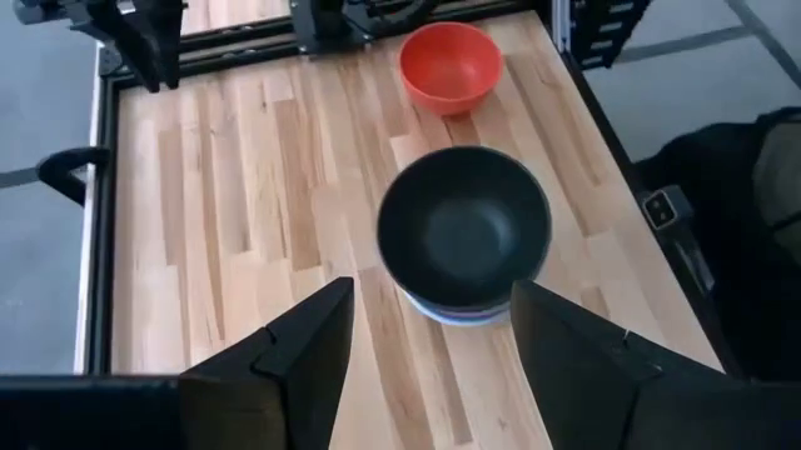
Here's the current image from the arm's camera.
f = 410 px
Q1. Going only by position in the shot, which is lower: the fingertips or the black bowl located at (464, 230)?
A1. The fingertips.

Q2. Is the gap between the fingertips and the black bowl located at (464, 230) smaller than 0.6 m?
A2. Yes.

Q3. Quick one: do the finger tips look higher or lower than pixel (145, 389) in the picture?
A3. Higher.

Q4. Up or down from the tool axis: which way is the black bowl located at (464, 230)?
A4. Down.

